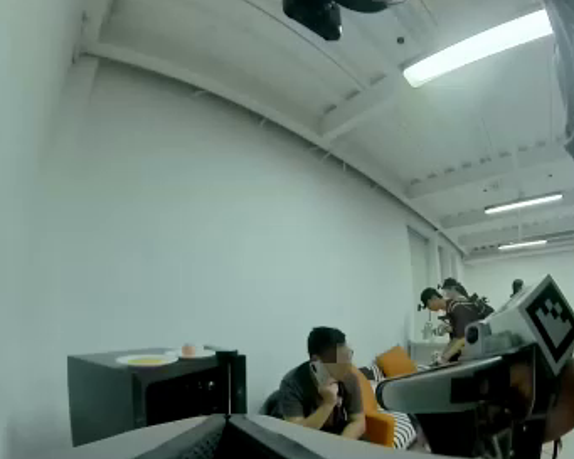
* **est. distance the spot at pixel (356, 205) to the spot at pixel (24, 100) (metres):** 2.68
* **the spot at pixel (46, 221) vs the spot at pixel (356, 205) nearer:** spot at pixel (46, 221)
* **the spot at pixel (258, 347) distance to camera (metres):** 1.58
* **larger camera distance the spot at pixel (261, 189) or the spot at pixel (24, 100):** spot at pixel (261, 189)
